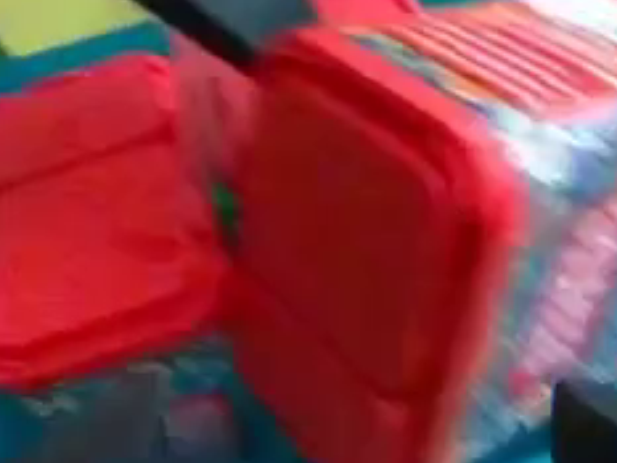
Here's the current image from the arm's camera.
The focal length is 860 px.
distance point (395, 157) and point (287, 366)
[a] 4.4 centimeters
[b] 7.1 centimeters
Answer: a
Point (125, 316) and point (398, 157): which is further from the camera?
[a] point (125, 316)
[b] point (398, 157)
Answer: a
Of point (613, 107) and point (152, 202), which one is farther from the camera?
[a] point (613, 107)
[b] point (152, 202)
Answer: b
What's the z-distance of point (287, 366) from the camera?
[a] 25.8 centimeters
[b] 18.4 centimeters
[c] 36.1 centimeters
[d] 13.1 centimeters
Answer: d
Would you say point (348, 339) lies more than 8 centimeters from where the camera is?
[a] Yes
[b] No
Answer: a
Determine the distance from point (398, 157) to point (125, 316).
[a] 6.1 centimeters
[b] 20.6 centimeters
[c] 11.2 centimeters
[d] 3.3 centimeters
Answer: a
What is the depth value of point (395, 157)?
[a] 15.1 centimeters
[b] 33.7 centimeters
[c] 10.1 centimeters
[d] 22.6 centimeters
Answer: c
